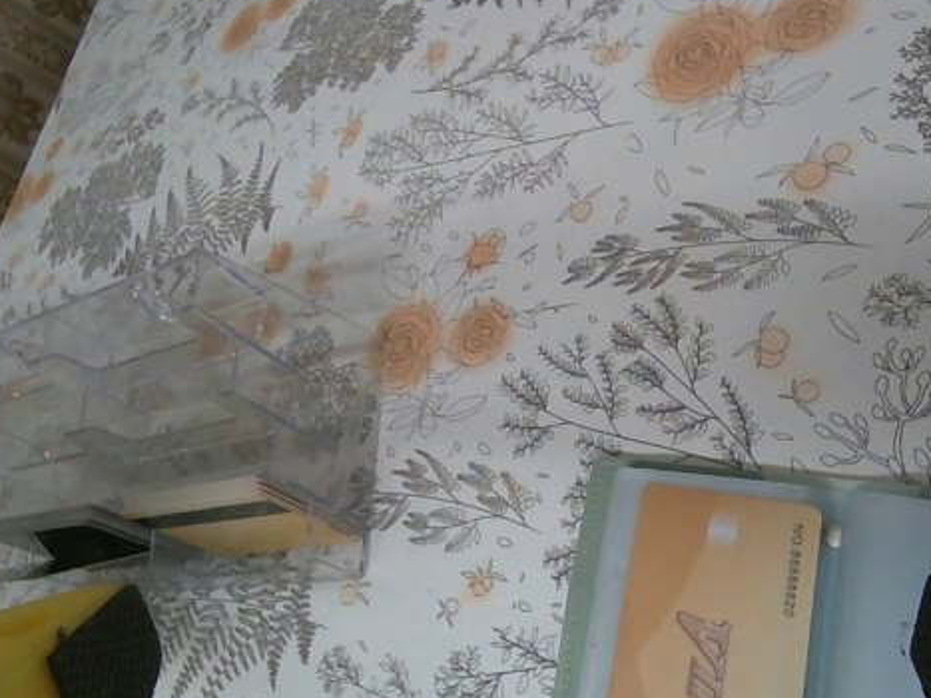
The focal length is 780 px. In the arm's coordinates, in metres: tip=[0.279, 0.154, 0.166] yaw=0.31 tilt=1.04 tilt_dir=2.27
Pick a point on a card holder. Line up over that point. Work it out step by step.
Card holder: pixel (874, 641)
Spot straight below the gripper: (835, 669)
Error right in the picture ≈ 0.011 m
Error up in the picture ≈ 0.007 m
Picture right, in the arm's axes = (cos(yaw), sin(yaw)) = (cos(0.31), sin(0.31)) = (0.952, 0.305)
Picture up, in the arm's axes = (-sin(yaw), cos(yaw)) = (-0.305, 0.952)
Move = error right × picture right + error up × picture up = 0.011 × (0.952, 0.305) + 0.007 × (-0.305, 0.952) = (0.008, 0.010) m
Goal = tip + move = (0.279, 0.154) + (0.008, 0.010) = (0.287, 0.164) m
Distance to move = √(0.008² + 0.010²) = 0.013 m
Lined up before the move (within 0.02 m)? 0.013 < 0.02, so yes
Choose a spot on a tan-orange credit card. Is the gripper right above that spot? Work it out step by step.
Tan-orange credit card: pixel (712, 643)
Spot straight below the gripper: (835, 669)
Error right in the picture ≈ -0.032 m
Error up in the picture ≈ 0.009 m
Picture right, in the arm's axes = (cos(yaw), sin(yaw)) = (cos(0.31), sin(0.31)) = (0.952, 0.305)
Picture up, in the arm's axes = (-sin(yaw), cos(yaw)) = (-0.305, 0.952)
Move = error right × picture right + error up × picture up = -0.032 × (0.952, 0.305) + 0.009 × (-0.305, 0.952) = (-0.033, -0.001) m
Goal = tip + move = (0.279, 0.154) + (-0.033, -0.001) = (0.246, 0.153) m
Distance to move = √((-0.033)² + (-0.001)²) = 0.033 m
Lined up (within 0.02 m)? 0.033 ≥ 0.02, so no
